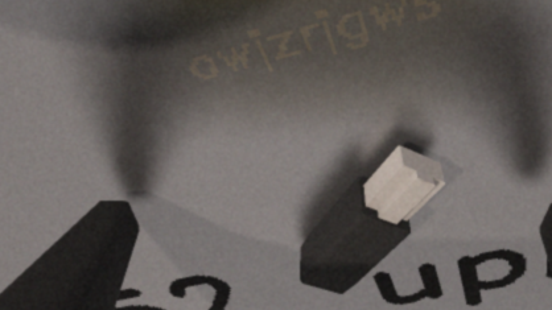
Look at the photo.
the spot at pixel x=510, y=190 lateral displacement relative to the gripper: Right by 4 centimetres
fingertip proximity the plug or the spot at pixel x=58, y=37: The plug
